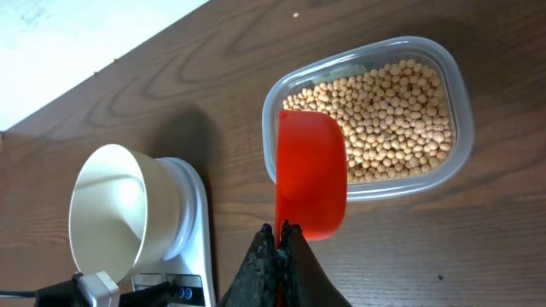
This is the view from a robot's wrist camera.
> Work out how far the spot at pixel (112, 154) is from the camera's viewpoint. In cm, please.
35 cm.
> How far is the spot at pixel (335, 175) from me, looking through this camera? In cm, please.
The depth is 10 cm.
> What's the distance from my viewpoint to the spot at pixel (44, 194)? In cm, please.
The camera is 65 cm from the spot at pixel (44, 194).
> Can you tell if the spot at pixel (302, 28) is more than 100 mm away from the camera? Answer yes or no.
Yes.
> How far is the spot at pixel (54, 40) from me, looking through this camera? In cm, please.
It's about 48 cm away.
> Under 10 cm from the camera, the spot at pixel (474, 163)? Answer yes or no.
No.
